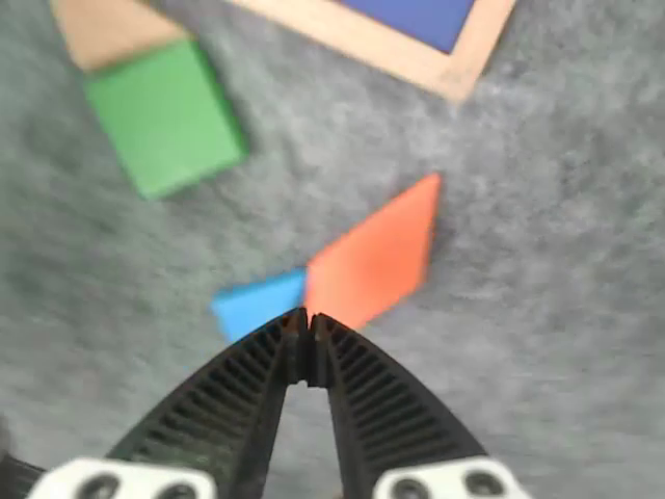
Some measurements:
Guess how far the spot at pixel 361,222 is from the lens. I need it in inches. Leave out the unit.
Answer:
6.1
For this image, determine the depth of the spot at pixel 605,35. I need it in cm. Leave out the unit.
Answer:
13.4
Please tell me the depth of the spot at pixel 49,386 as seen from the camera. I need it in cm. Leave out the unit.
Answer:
18.6
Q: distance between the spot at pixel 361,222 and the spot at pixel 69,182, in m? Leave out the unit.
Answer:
0.100
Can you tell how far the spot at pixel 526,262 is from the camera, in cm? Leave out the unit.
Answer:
15.5
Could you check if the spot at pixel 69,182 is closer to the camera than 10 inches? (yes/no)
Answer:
Yes
